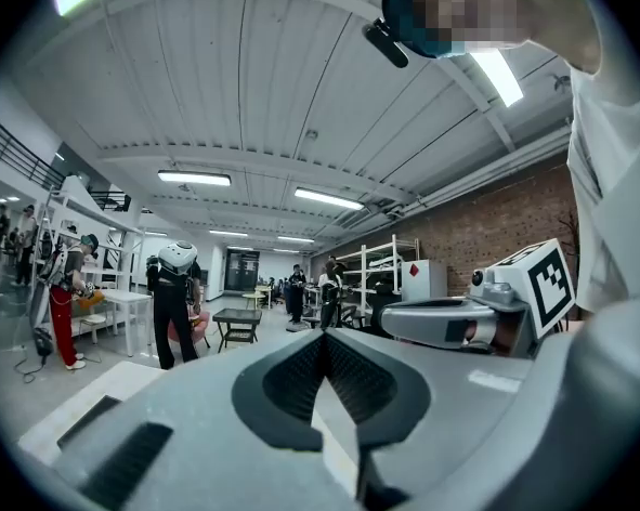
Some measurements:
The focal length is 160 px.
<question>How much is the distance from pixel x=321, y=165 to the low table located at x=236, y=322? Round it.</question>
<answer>259 cm</answer>
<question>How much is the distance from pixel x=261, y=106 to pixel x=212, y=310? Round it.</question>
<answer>506 cm</answer>
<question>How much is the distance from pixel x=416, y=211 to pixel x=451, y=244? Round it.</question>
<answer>87 cm</answer>
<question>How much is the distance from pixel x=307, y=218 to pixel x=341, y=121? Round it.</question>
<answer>286 cm</answer>
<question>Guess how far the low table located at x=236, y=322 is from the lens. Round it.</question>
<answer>196 cm</answer>
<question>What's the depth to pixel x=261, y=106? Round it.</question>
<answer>132 cm</answer>
